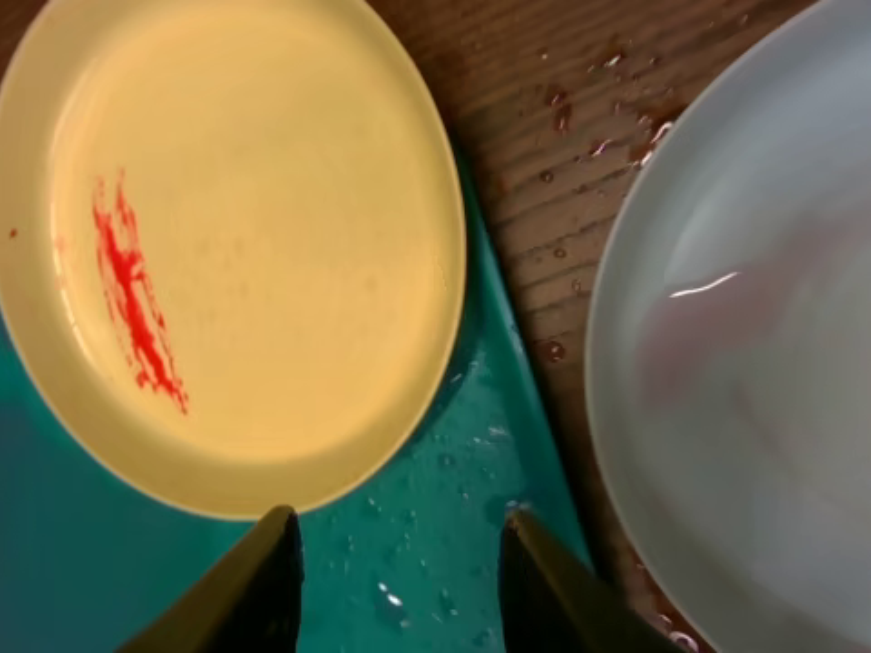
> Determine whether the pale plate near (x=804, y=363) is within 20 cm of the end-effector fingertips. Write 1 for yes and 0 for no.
1
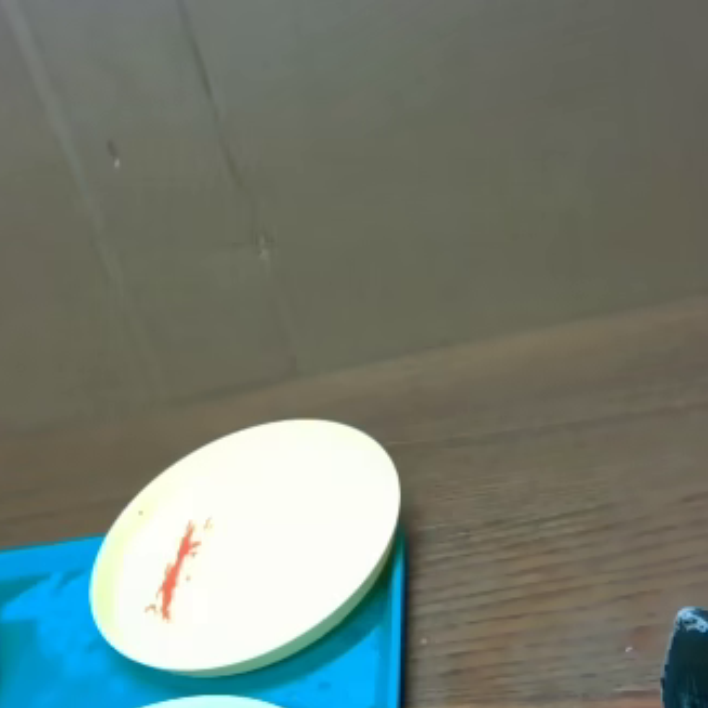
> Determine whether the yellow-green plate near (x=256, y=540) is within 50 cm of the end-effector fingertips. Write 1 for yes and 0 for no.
1
